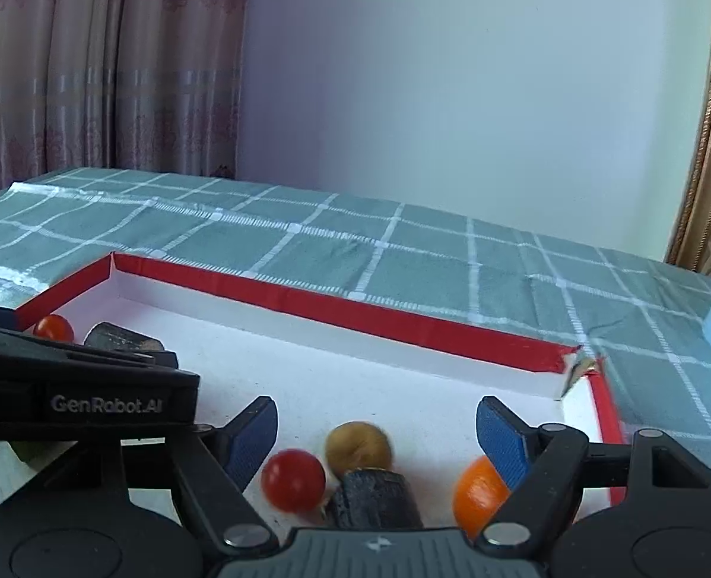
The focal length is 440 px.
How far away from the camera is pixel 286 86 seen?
1.154m

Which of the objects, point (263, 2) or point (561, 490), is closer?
point (561, 490)

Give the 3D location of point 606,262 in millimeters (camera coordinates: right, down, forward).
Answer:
(311, -35, 489)

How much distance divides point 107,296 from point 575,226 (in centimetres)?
96.4

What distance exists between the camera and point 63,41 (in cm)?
66.5

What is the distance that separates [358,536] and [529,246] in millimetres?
486

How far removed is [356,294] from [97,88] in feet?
2.866

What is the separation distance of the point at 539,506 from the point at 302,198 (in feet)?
1.720

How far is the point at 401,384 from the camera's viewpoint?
0.241m

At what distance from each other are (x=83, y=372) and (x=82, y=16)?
3.229ft

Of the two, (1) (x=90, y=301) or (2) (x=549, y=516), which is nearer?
(2) (x=549, y=516)

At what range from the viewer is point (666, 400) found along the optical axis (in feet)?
0.805

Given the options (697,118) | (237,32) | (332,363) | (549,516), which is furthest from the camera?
(237,32)

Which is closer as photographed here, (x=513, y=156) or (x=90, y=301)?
(x=90, y=301)

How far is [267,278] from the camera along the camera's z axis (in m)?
0.350

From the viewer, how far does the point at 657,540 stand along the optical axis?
45mm

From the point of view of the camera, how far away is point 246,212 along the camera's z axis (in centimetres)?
48.1

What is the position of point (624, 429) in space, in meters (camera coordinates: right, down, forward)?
(0.157, 0.082, 0.217)

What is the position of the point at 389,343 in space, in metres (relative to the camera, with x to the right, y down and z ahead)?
(0.019, 0.031, 0.252)

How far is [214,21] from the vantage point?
3.495 feet

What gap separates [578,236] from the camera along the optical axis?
37.12 inches

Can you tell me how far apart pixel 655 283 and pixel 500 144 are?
608 millimetres

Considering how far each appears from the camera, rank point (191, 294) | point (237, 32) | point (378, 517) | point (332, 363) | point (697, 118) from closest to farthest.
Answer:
point (378, 517) → point (332, 363) → point (191, 294) → point (697, 118) → point (237, 32)
